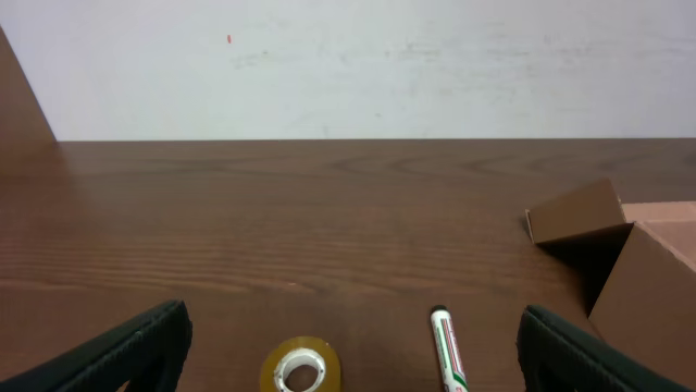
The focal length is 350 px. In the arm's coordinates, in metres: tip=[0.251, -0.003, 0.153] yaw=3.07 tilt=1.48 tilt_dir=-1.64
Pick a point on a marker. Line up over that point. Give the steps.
Marker: at (440, 319)
Where the gripper would land: below the picture
Gap right in the picture ~ 0.068 m
Gap up in the picture ~ 0.121 m
Picture right, in the arm's axes = (cos(yaw), sin(yaw)) = (cos(3.07), sin(3.07)) = (-0.997, 0.072)
Picture up, in the arm's axes = (-sin(yaw), cos(yaw)) = (-0.072, -0.997)
Move = gap right * picture right + gap up * picture up = 0.068 * (-0.997, 0.072) + 0.121 * (-0.072, -0.997) = (-0.077, -0.116) m
New position = tip + move = (0.251, -0.003) + (-0.077, -0.116) = (0.174, -0.119) m
Distance to move = sqrt((-0.077)**2 + (-0.116)**2) = 0.139 m
Lined up before moving (within 0.02 m)? 0.139 >= 0.02, so no
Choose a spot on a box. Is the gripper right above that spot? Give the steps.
Box: at (644, 309)
Where the gripper would land: below the picture
Gap right in the picture ~ 0.186 m
Gap up in the picture ~ 0.091 m
Picture right, in the arm's axes = (cos(yaw), sin(yaw)) = (cos(3.07), sin(3.07)) = (-0.997, 0.072)
Picture up, in the arm's axes = (-sin(yaw), cos(yaw)) = (-0.072, -0.997)
Move = gap right * picture right + gap up * picture up = 0.186 * (-0.997, 0.072) + 0.091 * (-0.072, -0.997) = (-0.192, -0.077) m
New position = tip + move = (0.251, -0.003) + (-0.192, -0.077) = (0.059, -0.080) m
Distance to move = sqrt((-0.192)**2 + (-0.077)**2) = 0.207 m
Lined up (within 0.02 m)? 0.207 >= 0.02, so no
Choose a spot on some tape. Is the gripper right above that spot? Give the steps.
Tape: at (302, 350)
Where the gripper would land: below the picture
Gap right in the picture ~ -0.037 m
Gap up in the picture ~ 0.094 m
Picture right, in the arm's axes = (cos(yaw), sin(yaw)) = (cos(3.07), sin(3.07)) = (-0.997, 0.072)
Picture up, in the arm's axes = (-sin(yaw), cos(yaw)) = (-0.072, -0.997)
Move = gap right * picture right + gap up * picture up = -0.037 * (-0.997, 0.072) + 0.094 * (-0.072, -0.997) = (0.030, -0.096) m
New position = tip + move = (0.251, -0.003) + (0.030, -0.096) = (0.281, -0.099) m
Distance to move = sqrt(0.030**2 + (-0.096)**2) = 0.101 m
Lined up (within 0.02 m)? 0.101 >= 0.02, so no
